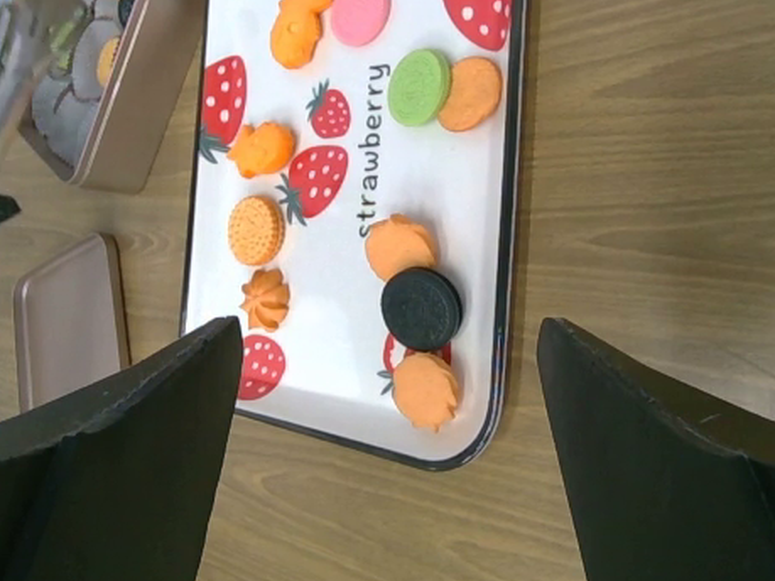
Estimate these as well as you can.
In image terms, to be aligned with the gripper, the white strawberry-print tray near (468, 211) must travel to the left.
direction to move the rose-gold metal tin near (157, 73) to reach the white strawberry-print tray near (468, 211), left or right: right
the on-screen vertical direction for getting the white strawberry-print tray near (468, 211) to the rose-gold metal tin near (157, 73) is up
